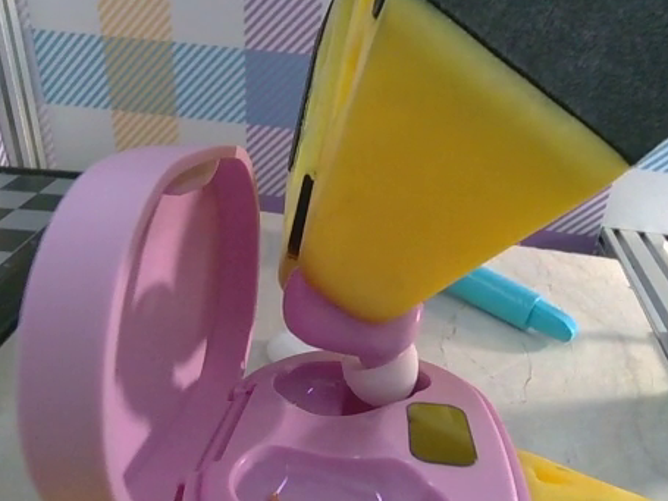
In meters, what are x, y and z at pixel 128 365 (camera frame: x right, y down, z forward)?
(-0.024, 0.014, 0.068)

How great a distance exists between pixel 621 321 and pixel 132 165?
20.49 inches

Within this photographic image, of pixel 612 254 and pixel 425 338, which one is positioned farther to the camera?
pixel 612 254

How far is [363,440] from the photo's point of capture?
0.237 feet

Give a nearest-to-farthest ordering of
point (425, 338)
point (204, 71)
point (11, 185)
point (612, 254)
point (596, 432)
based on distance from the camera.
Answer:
point (596, 432), point (425, 338), point (11, 185), point (612, 254), point (204, 71)

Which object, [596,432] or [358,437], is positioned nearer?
[358,437]

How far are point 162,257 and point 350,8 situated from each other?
0.059 meters

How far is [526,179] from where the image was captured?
65mm

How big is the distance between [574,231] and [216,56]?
0.472 meters

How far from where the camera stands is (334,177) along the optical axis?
7.1 cm

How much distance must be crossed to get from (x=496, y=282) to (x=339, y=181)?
437 millimetres

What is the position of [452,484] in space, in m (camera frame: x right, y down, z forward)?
(0.013, 0.026, 0.063)

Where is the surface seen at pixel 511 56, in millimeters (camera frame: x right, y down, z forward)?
(19, -21, 63)

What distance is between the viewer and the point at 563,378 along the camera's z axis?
1.378ft

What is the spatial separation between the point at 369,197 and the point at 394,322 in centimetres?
1.9

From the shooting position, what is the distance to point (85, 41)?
0.705 metres

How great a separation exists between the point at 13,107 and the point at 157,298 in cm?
77.4

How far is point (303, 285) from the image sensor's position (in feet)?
0.264

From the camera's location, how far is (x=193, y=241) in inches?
3.22

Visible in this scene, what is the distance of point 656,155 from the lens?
2.073 ft

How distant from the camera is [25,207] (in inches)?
21.24

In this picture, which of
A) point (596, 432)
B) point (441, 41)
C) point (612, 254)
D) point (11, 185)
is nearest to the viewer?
point (441, 41)

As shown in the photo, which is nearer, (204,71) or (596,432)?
(596,432)
